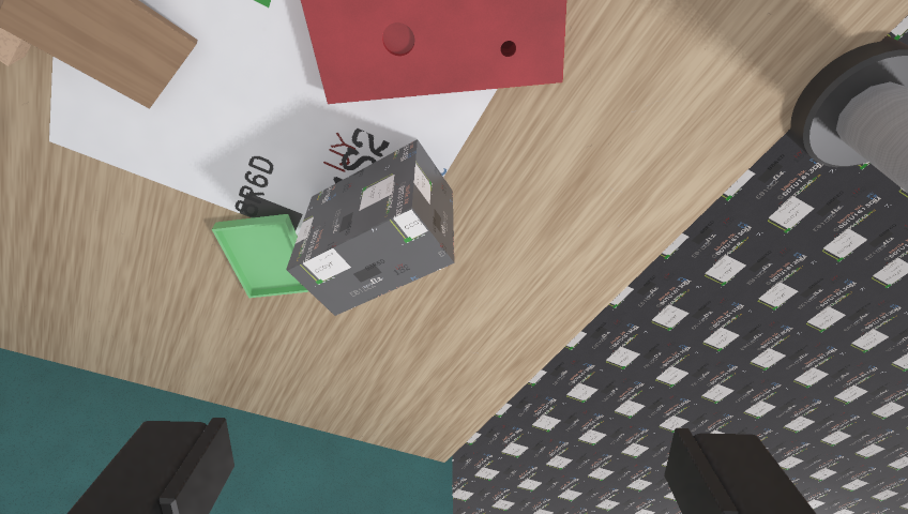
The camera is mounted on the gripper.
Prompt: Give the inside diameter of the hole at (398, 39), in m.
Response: approx. 0.02 m

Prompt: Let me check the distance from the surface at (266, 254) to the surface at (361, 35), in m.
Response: approx. 0.23 m

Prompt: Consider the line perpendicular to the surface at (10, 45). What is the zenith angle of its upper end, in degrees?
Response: approx. 1°

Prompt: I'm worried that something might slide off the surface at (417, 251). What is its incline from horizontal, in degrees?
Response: approx. 0°

